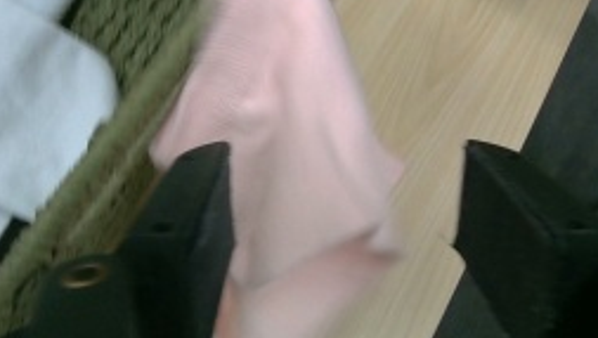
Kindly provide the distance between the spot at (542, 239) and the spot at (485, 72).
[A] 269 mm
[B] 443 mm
[A] 269 mm
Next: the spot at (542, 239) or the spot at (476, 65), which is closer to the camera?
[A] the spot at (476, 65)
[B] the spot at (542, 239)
[B] the spot at (542, 239)
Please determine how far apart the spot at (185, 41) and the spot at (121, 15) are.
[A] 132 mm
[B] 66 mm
[A] 132 mm
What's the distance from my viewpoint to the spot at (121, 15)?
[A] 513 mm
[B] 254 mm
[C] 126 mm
[B] 254 mm
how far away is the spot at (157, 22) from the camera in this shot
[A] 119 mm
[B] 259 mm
[B] 259 mm
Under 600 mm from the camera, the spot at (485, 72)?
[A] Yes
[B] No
[A] Yes
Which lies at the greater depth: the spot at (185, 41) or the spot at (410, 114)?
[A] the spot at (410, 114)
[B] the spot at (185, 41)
[A] the spot at (410, 114)
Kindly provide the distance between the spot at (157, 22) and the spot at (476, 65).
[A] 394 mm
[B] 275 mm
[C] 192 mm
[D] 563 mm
[C] 192 mm
